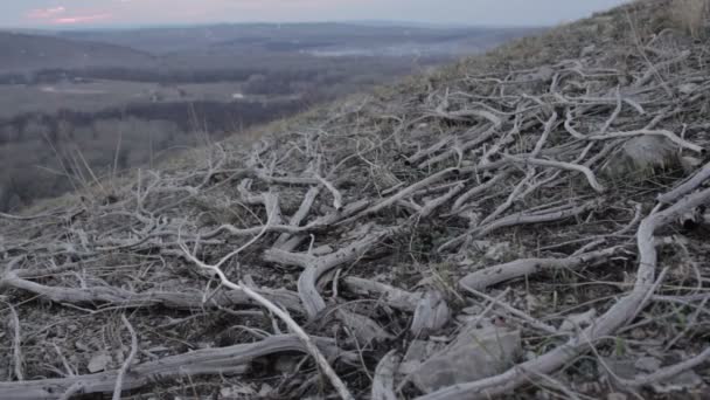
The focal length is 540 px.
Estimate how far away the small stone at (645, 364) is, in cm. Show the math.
Opposite edges: (633, 363), (661, 364)
True size ≈ 5.7 cm
Size in the image = √((661 - 633)² + (364 - 363)²) = 28 px
Distance = focal length · true size / size in the image = 540 · 5.7 / 28 = 109.9 cm
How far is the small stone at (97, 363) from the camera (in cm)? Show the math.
Opposite edges: (88, 369), (110, 355)
True size ≈ 7.8 cm
Size in the image = √((110 - 88)² + (369 - 355)²) = 26 px
Distance = focal length · true size / size in the image = 540 · 7.8 / 26 = 162.0 cm
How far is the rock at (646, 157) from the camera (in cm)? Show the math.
Opposite edges: (603, 173), (675, 144)
True size ≈ 28.6 cm
Size in the image = √((675 - 603)² + (173 - 144)²) = 78 px
Distance = focal length · true size / size in the image = 540 · 28.6 / 78 = 198.0 cm
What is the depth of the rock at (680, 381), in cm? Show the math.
Opposite edges: (655, 391), (700, 376)
True size ≈ 9.2 cm
Size in the image = √((700 - 655)² + (391 - 376)²) = 47 px
Distance = focal length · true size / size in the image = 540 · 9.2 / 47 = 105.7 cm
